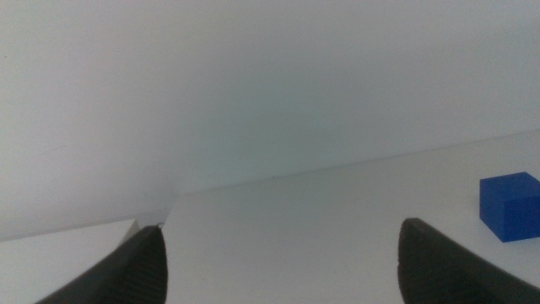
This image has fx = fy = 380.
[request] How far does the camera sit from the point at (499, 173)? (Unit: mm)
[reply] Estimated at 517 millimeters.
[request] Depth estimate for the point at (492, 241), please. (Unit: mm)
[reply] Somewhere near 396 millimeters.
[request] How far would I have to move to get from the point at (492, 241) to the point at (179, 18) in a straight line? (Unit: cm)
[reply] Roughly 49.3 centimeters in a straight line.
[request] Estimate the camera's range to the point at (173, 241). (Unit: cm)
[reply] The depth is 52.7 centimeters.
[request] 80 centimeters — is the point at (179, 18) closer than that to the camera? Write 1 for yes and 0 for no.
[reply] 1
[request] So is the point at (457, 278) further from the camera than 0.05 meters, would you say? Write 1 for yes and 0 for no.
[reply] 1
